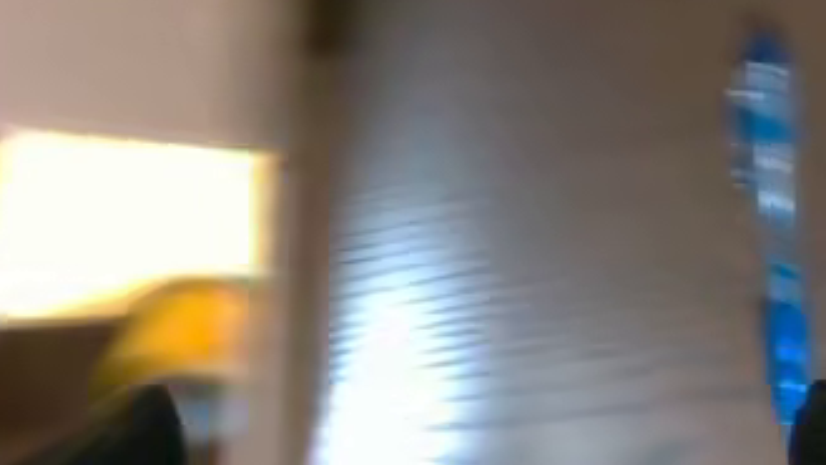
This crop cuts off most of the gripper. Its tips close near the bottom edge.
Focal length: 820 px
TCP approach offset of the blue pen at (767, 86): 15.9 centimeters
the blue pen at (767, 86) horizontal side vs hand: Right
